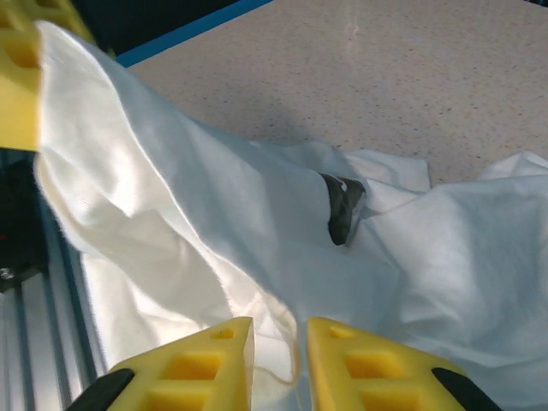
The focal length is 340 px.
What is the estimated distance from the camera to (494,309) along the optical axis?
0.219 meters

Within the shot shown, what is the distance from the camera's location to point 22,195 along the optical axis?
40.4 cm

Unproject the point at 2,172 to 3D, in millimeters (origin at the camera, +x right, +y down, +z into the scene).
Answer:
(-358, -48, 436)

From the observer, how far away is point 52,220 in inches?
15.53

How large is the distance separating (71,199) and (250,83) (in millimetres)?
419

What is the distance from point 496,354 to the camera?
0.212 m

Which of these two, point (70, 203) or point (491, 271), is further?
point (491, 271)

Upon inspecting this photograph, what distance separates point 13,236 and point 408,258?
40.9 cm

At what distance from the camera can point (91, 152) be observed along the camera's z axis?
110 mm

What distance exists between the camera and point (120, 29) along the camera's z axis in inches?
23.99

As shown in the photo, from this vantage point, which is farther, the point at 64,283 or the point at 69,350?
the point at 64,283

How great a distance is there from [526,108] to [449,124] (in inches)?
3.48

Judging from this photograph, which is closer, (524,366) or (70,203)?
(70,203)

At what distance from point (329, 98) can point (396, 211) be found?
0.235 metres

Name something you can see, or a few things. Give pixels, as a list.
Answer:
- dark label (342, 205)
- shirt (215, 197)

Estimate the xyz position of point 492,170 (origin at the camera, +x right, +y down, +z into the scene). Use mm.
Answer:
(214, -38, 327)

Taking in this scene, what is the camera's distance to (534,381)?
0.209m

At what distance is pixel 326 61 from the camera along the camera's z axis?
1.624 ft
